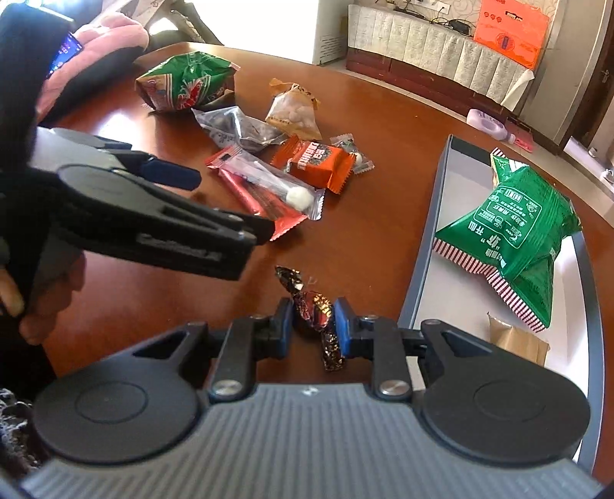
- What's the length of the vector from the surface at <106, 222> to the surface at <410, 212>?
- ~22 centimeters
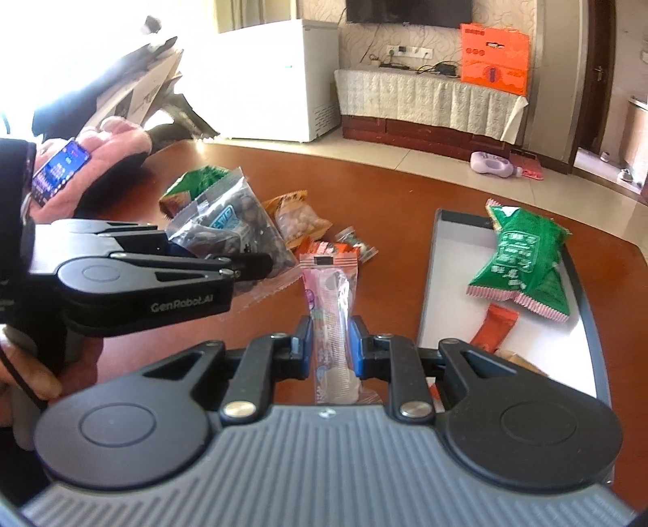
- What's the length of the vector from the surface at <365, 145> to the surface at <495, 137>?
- ~86 centimeters
